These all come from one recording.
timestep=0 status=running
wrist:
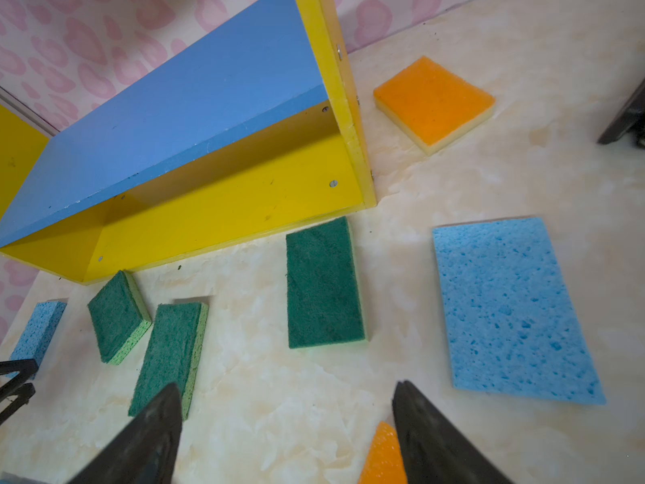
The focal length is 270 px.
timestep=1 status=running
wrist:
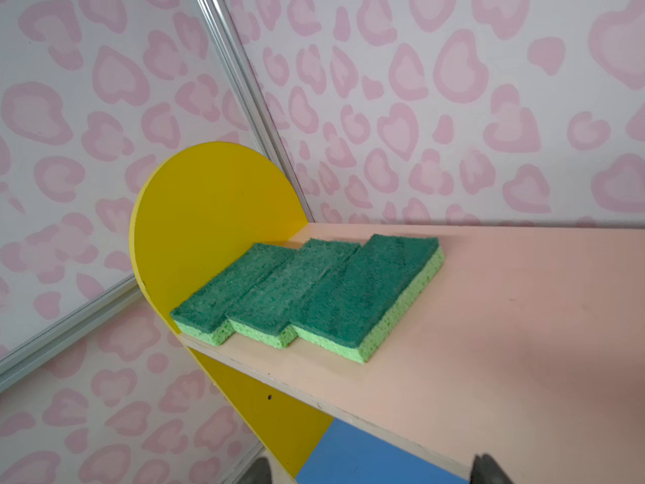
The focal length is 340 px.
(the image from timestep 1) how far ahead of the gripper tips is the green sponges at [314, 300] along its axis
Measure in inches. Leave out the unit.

7

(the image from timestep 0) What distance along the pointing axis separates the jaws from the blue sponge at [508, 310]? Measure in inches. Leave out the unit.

3

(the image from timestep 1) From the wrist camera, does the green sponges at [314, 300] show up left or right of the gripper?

left

